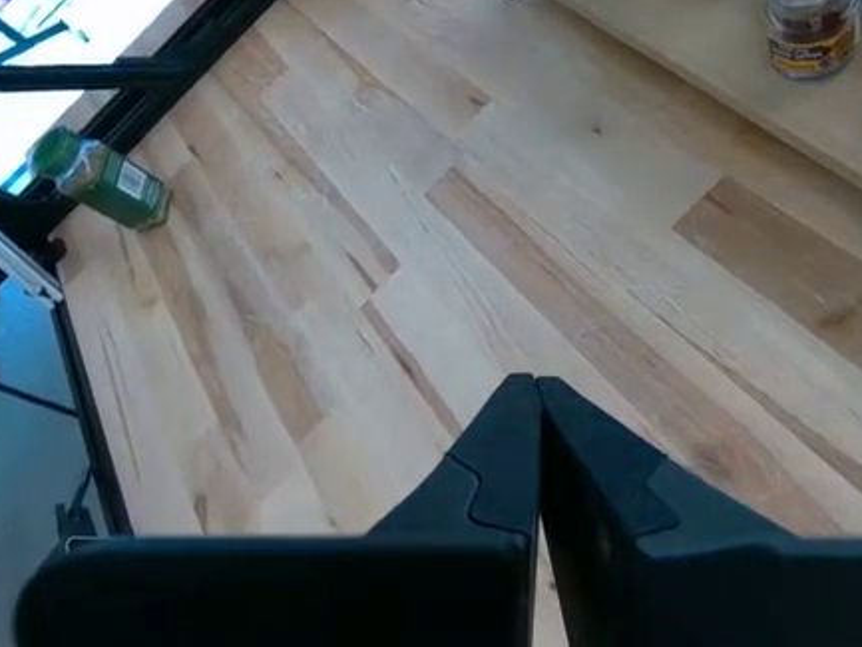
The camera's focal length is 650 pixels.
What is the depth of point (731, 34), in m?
0.351
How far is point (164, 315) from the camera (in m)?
0.545
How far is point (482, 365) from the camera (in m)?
0.389
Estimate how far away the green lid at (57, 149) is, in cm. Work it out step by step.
Real size ≈ 4.4 cm
Edge pixels: (35, 172), (73, 134)
Apparent size = √((73 - 35)² + (172 - 134)²) = 54 px
Distance = focal length × real size / apparent size = 650 × 4.4 / 54 = 53.0 cm
